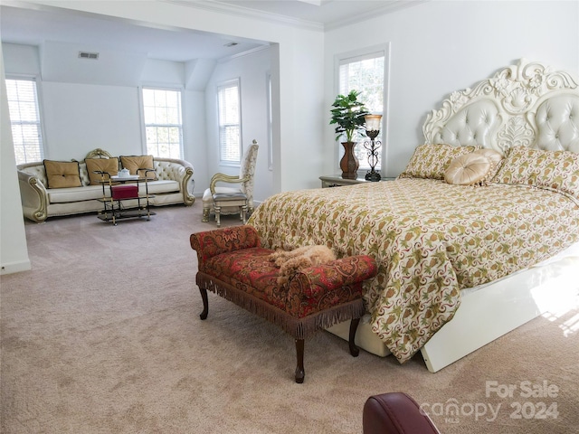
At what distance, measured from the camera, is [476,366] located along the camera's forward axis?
2303 mm

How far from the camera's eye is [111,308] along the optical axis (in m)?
3.14

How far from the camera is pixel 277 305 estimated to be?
225 cm

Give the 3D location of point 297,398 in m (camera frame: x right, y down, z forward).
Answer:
(0.04, 0.88, 2.05)

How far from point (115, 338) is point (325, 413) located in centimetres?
149

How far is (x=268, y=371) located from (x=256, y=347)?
28 cm

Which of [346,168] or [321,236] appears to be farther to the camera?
[346,168]

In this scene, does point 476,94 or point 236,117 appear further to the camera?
point 236,117

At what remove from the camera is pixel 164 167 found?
26.4 feet

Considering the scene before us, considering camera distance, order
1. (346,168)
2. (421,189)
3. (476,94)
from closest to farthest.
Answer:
1. (421,189)
2. (476,94)
3. (346,168)

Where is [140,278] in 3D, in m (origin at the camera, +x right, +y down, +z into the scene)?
(-1.35, 0.55, 3.82)

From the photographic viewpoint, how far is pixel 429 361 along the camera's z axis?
7.36 feet

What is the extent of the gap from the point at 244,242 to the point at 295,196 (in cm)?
52

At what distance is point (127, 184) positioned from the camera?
7152 mm

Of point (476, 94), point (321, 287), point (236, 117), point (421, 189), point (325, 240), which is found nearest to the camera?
point (321, 287)

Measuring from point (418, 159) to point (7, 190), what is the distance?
12.9 feet

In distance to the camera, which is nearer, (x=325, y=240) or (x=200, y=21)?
(x=325, y=240)

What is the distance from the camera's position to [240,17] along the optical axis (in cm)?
496

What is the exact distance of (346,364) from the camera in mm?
2344

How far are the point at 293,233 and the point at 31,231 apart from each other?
176 inches

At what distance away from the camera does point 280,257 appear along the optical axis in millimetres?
2543

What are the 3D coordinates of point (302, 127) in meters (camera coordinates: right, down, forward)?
(0.18, -1.22, 5.76)

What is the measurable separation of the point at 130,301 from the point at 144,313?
0.95 ft
